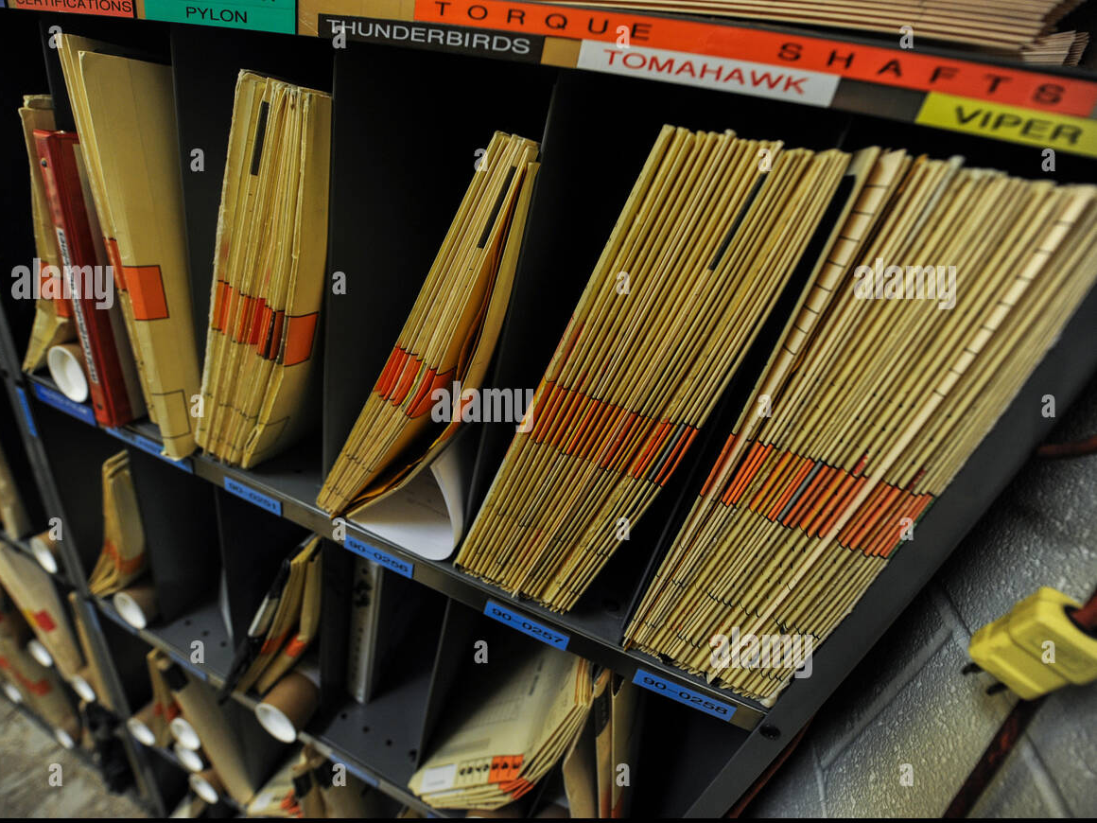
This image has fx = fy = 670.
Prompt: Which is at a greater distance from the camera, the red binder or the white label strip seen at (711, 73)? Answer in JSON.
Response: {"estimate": "red binder"}

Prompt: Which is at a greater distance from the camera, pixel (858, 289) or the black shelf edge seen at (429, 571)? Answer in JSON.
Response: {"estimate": "black shelf edge seen at (429, 571)"}

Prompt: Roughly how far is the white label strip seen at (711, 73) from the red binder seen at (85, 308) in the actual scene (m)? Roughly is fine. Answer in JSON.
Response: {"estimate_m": 0.54}

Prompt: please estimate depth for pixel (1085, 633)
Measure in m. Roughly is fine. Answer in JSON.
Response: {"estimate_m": 0.34}

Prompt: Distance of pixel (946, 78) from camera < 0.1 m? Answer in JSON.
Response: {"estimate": false}

